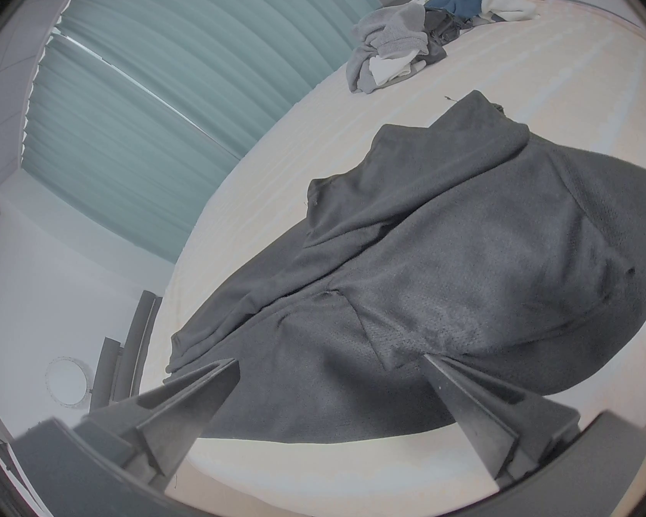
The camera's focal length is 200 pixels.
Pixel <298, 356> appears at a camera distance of 14cm.
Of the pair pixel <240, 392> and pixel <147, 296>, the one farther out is pixel <147, 296>.
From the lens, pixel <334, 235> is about 17cm away.
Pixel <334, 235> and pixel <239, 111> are 160cm apart.
